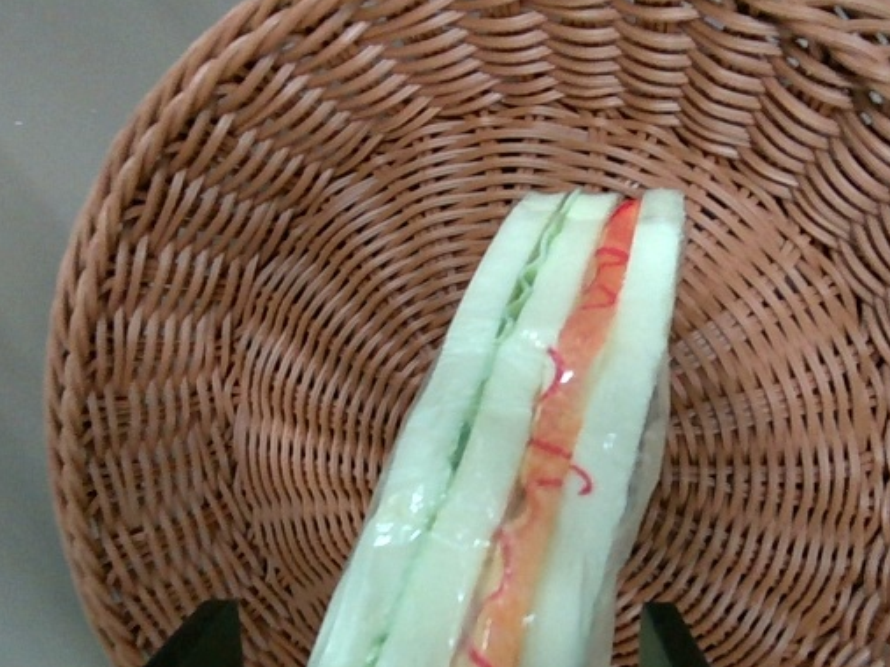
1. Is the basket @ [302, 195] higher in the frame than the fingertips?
yes
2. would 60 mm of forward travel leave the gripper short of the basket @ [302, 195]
yes
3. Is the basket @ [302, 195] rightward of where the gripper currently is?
no
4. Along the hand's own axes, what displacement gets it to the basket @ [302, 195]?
left by 50 mm, up by 105 mm, forward by 74 mm
